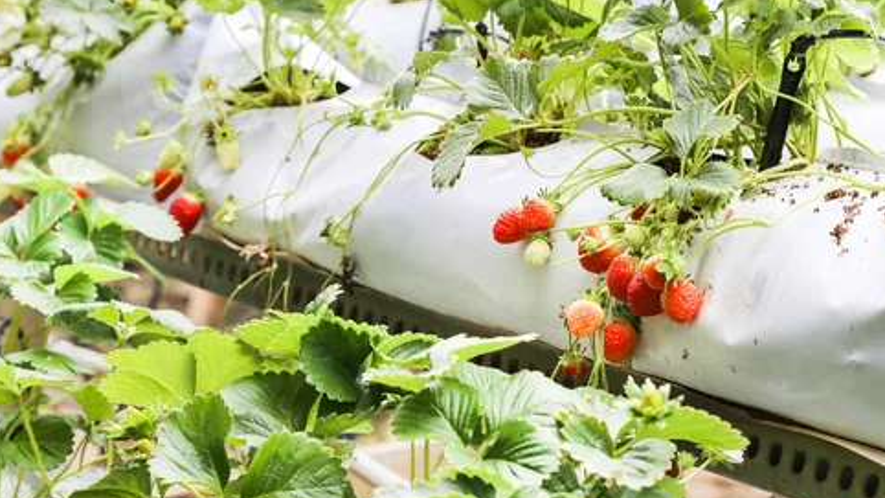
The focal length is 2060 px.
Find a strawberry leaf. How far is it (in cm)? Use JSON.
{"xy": [195, 445], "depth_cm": 143.0}
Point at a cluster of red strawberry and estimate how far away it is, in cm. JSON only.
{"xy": [617, 276], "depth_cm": 163.3}
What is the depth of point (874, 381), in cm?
152.7
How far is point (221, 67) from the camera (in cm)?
218.4
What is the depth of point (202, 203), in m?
2.106
